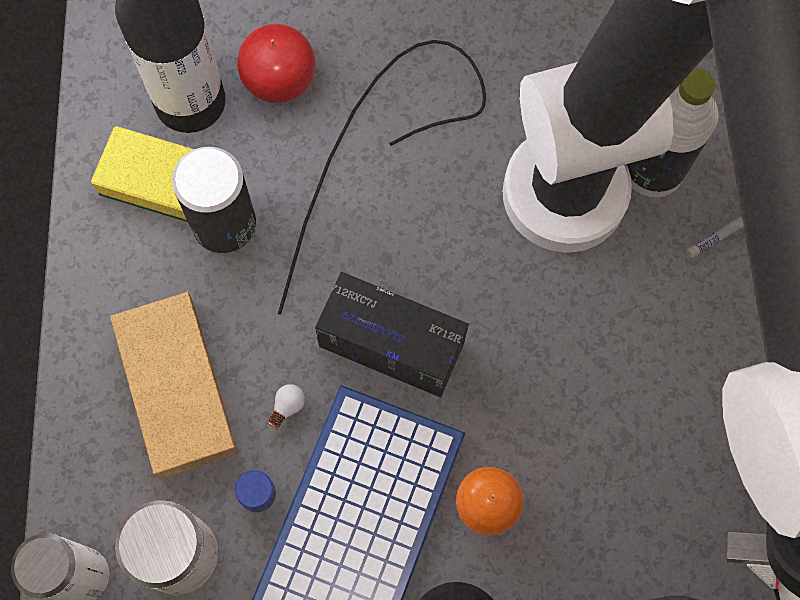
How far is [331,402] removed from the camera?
1.144 meters

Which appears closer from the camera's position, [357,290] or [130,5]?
[130,5]

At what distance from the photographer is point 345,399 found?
1.128 meters

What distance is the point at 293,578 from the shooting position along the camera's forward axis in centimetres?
107.8

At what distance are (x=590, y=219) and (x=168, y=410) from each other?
0.454 meters

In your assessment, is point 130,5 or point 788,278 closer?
point 788,278

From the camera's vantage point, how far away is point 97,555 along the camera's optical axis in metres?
1.067

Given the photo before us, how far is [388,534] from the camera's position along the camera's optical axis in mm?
1091

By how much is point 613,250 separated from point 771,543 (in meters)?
0.487

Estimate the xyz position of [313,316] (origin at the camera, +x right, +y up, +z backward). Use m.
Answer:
(-0.087, -0.017, -1.170)

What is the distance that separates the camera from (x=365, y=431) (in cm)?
111.9

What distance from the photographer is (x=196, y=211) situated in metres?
1.077

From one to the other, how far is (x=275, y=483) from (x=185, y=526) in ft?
0.454

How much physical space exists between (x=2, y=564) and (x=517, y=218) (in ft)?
3.245

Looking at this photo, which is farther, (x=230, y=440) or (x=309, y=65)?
(x=309, y=65)

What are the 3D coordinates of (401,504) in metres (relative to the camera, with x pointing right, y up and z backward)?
(0.001, -0.193, -1.099)

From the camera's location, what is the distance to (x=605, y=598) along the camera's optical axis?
1092 mm
